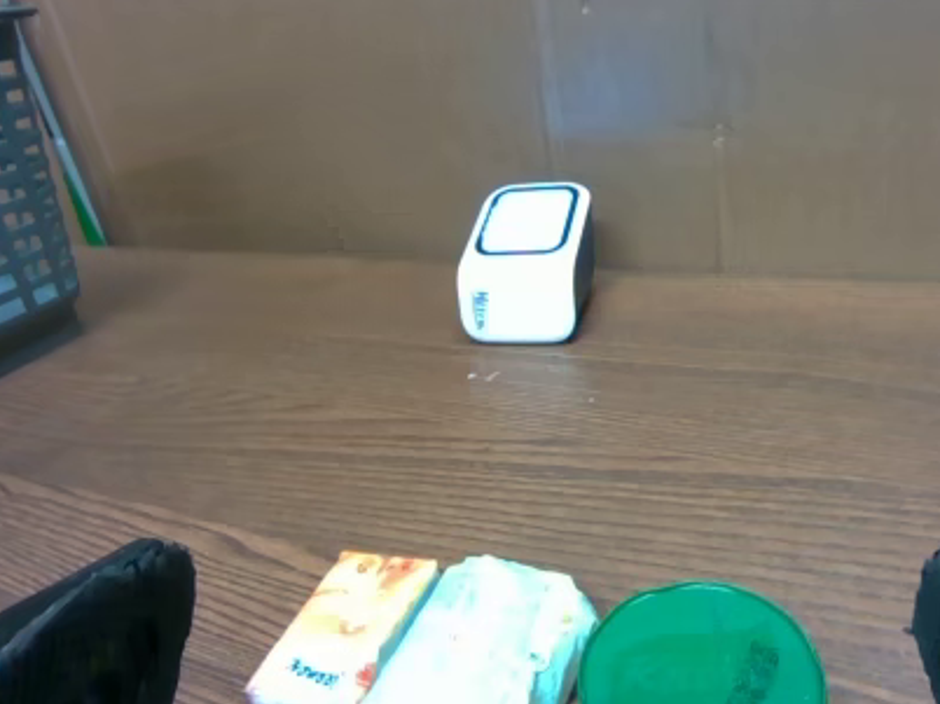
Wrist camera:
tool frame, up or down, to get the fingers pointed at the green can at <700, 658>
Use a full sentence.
In the tool frame, the vertical direction toward the green can at <700, 658> is down.
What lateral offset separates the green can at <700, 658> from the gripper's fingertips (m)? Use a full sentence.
For the fingers to line up with the green can at <700, 658>, the hand should shift 0.04 meters right.
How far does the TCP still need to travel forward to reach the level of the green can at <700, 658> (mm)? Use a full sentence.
The remaining forward travel before the fingers are even with the green can at <700, 658> is 75 millimeters.
